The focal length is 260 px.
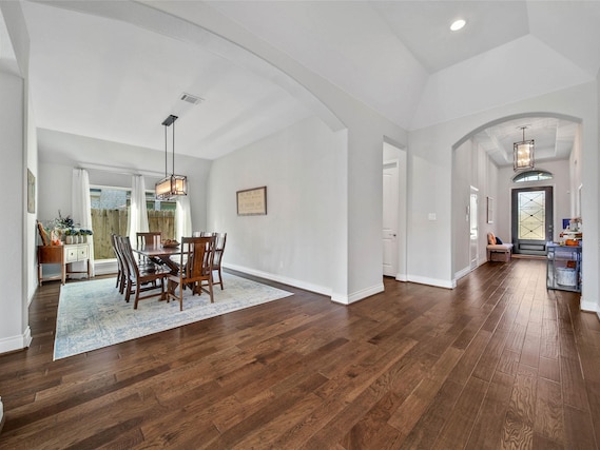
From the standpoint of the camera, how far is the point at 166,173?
6515mm

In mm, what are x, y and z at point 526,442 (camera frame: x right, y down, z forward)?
(1133, 1085, 1281)

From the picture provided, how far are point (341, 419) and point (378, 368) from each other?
0.63 m

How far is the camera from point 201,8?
2.05m

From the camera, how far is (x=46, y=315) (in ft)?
10.3

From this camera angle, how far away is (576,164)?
587cm

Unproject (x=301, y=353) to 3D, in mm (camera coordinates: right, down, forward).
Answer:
(11, 1100, 2214)

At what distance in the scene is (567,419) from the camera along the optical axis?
4.67 feet

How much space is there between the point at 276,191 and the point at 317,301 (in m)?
2.28

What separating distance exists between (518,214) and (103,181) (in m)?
12.2

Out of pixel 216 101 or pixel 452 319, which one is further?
pixel 216 101

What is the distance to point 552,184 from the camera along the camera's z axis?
8115 mm

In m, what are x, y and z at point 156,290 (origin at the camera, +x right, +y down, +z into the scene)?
(-2.32, 1.06, 4.23)

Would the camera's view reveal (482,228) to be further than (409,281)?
Yes

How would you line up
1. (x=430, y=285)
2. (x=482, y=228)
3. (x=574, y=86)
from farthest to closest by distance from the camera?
(x=482, y=228) → (x=430, y=285) → (x=574, y=86)

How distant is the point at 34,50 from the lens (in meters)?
2.66

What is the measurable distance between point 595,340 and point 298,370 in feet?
9.00

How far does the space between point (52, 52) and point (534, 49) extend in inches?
213

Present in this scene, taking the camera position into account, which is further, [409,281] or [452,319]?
[409,281]

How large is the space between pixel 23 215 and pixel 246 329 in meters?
2.27

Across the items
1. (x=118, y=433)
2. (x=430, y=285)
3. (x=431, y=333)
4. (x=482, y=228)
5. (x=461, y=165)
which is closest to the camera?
(x=118, y=433)

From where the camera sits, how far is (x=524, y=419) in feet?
4.69

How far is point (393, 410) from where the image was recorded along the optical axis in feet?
5.00
